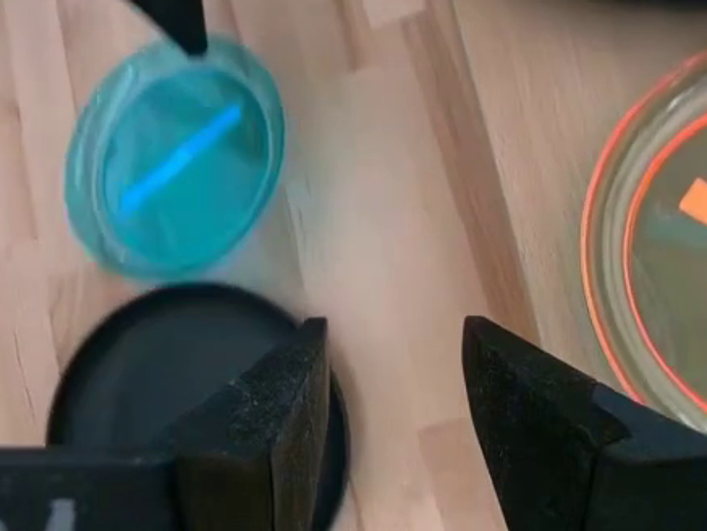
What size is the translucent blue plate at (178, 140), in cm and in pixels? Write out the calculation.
Real size ≈ 18.2 cm
Edges: (118, 270), (232, 43)
Size in the image = √((232 − 118)² + (270 − 43)²) = 254 px
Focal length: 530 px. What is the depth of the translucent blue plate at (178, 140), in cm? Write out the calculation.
Distance = focal length × real size / size in the image = 530 × 18.2 / 254 = 38.0 cm
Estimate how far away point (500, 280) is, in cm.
32.9
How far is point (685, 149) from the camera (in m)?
0.179
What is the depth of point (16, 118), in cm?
39.9
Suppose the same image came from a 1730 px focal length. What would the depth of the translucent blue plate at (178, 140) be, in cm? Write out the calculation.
Distance = focal length × real size / size in the image = 1730 × 18.2 / 254 = 124.0 cm
